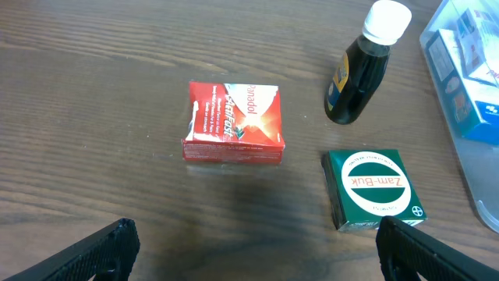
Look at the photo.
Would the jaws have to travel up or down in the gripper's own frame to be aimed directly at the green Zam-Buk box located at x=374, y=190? down
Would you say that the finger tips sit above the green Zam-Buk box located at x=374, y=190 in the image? no
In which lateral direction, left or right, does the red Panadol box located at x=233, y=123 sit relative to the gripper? left
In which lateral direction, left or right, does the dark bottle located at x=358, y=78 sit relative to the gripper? right
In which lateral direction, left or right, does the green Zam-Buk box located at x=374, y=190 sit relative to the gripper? right
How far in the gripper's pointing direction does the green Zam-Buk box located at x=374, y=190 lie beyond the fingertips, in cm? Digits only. 9.1
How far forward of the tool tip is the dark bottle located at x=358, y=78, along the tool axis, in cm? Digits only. 15.3
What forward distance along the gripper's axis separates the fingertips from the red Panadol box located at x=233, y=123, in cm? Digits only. 12.8
